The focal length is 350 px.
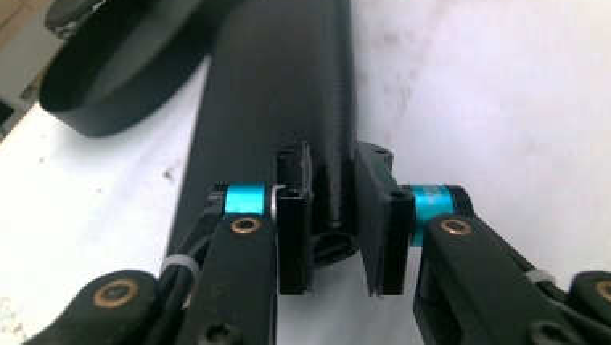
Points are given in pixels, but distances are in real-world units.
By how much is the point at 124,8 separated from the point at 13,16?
1.73 metres

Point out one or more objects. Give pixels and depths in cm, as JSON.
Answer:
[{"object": "case", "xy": [282, 79], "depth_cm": 16.9}]

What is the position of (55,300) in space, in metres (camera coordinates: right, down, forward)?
(-0.138, 0.071, 0.190)

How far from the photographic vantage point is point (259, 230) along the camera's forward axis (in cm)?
7.1

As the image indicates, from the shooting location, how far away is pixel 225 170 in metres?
0.15

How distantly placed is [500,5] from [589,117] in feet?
0.24

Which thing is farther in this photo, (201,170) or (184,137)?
(184,137)

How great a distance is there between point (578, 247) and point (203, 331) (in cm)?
11.2

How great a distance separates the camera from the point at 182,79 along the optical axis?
24.2 cm

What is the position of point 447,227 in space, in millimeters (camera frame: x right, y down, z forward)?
(29, 11, 73)

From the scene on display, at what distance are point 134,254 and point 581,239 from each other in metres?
0.19

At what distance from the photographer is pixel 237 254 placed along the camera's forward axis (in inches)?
2.53

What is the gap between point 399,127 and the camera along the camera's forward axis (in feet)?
0.50

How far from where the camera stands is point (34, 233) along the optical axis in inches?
9.16

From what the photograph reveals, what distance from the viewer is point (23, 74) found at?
1442 millimetres

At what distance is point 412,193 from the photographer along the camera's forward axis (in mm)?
78

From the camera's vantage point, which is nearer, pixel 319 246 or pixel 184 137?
pixel 319 246

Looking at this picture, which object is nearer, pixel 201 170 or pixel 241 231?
pixel 241 231
